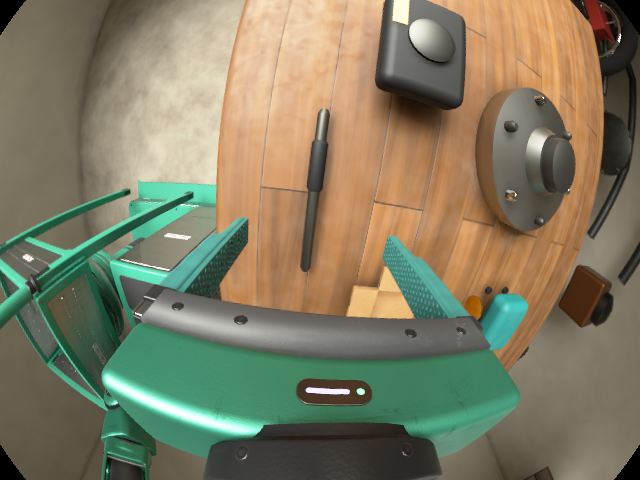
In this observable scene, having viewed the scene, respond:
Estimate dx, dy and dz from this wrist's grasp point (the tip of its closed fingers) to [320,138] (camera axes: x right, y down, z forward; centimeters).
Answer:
(0.3, -12.6, 5.9)

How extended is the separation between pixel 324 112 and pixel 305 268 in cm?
21.8

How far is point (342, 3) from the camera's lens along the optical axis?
0.199 meters

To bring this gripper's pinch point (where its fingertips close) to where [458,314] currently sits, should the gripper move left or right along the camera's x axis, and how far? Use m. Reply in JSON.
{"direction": "right", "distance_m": 0.074}

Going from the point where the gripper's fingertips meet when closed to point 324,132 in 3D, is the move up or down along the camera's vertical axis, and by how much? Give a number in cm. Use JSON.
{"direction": "up", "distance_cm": 13.4}

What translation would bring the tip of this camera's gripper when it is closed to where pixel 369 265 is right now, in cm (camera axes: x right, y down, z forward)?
(8.0, 4.1, 14.5)

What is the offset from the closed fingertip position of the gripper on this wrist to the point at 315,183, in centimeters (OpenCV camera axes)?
(-0.4, -7.1, 7.8)

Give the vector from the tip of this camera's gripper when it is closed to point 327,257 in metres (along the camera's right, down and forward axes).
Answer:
(0.013, 0.028, 0.139)

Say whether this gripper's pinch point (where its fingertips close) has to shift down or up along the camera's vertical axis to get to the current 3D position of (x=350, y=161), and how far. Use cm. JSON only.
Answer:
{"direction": "up", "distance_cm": 10.4}

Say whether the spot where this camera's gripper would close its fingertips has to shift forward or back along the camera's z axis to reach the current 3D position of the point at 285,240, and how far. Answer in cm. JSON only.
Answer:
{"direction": "forward", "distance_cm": 12.7}

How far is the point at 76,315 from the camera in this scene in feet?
0.896

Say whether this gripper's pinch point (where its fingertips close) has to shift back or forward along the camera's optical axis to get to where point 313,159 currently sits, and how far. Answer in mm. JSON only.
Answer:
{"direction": "forward", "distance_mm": 68}

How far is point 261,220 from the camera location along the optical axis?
1.061 feet

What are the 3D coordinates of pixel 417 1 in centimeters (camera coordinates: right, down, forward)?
(11.5, -28.2, 14.5)

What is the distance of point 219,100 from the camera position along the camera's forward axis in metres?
0.916

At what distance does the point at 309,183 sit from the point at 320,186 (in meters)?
0.015

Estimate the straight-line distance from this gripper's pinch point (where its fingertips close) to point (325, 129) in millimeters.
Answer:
148

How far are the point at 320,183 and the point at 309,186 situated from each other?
0.015 m

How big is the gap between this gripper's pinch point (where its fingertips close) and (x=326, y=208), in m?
0.119

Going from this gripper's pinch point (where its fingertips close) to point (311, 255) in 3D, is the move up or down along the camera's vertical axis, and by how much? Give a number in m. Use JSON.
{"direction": "down", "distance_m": 0.024}
